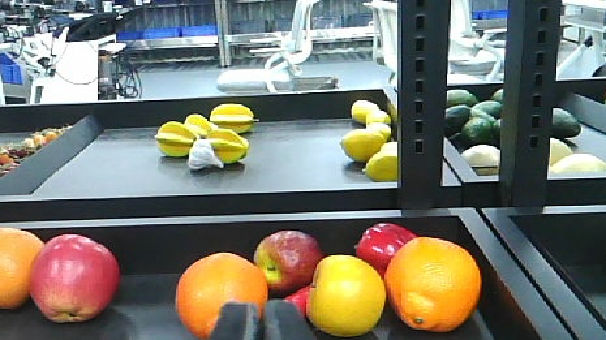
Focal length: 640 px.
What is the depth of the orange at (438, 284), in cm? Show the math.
Real span ≈ 9.0 cm
Endpoints: (386, 284), (480, 284)
Apparent span = 480 - 386 = 94 px
Depth = focal length · real span / apparent span = 640 · 9.0 / 94 = 61.3 cm
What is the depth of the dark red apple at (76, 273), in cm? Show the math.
Real span ≈ 9.5 cm
Endpoints: (53, 321), (93, 240)
Apparent span = √((93 - 53)² + (321 - 240)²) = 90 px
Depth = focal length · real span / apparent span = 640 · 9.5 / 90 = 67.6 cm
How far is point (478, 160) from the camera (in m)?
0.976
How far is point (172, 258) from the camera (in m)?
0.819
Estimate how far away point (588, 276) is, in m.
0.748
